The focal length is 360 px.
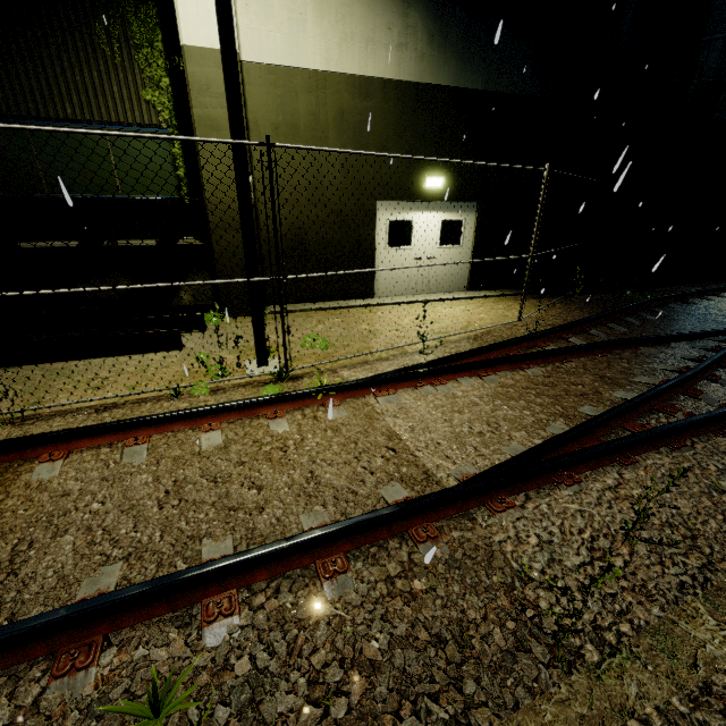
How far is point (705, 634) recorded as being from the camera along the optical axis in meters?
2.28

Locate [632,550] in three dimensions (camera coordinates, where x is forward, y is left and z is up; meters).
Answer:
(2.70, -2.00, -1.40)

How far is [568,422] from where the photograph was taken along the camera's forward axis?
13.8ft

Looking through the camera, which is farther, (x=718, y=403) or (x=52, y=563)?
(x=718, y=403)

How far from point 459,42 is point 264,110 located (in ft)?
15.8

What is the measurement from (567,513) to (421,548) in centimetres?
129

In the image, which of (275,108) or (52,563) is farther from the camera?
(275,108)

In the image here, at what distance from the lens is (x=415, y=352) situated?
6.48 m

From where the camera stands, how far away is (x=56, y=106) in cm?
788

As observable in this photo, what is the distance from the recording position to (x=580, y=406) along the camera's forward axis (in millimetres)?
4523

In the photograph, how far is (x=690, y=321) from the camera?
304 inches

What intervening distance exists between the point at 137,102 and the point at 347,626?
10.9 metres

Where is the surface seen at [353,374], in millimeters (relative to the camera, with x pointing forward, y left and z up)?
(5398, 143, -177)

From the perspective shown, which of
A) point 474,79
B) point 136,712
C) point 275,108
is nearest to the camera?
point 136,712

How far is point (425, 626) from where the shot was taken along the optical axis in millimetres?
2189

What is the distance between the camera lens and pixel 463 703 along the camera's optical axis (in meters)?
1.90

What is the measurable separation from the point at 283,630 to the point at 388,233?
358 inches

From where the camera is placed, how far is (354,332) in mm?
7633

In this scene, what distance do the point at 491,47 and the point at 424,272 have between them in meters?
5.38

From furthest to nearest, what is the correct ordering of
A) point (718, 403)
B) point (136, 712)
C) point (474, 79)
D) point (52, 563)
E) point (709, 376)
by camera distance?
1. point (474, 79)
2. point (709, 376)
3. point (718, 403)
4. point (52, 563)
5. point (136, 712)

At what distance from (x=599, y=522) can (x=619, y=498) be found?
0.40 meters

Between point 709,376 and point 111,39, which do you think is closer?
point 709,376

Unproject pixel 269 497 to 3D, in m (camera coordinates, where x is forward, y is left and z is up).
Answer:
(3.09, 0.80, -1.14)
